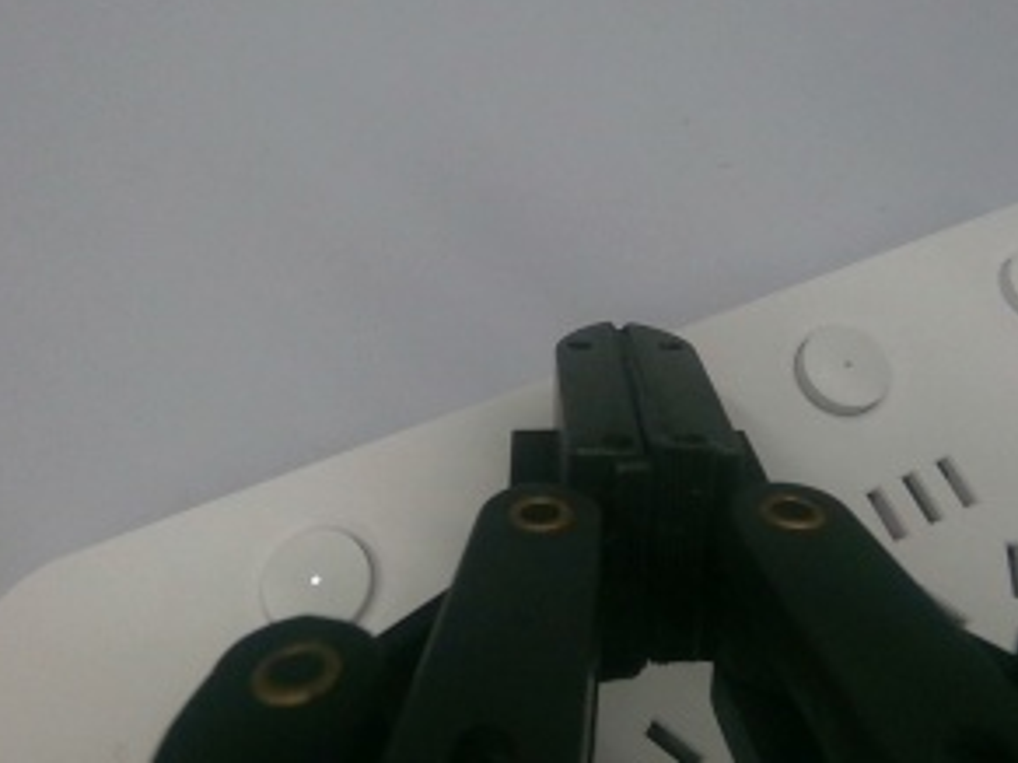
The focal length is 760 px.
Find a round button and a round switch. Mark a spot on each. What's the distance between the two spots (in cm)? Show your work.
Round button: pixel (841, 365), depth ≈ 11.7 cm
Round switch: pixel (316, 572), depth ≈ 10.1 cm
Difference in the image plane ≈ 8.1 cm
Depth difference = 11.7 - 10.1 = 1.6 cm
Total distance = sqrt(difference in the image plane^2 + depth difference^2) = sqrt(8.1^2 + 1.6^2) = 8.3 cm
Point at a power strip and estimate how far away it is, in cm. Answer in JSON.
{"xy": [1012, 383], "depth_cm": 11.9}
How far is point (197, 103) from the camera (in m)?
0.174
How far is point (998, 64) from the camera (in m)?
0.194
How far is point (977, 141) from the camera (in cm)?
18.2
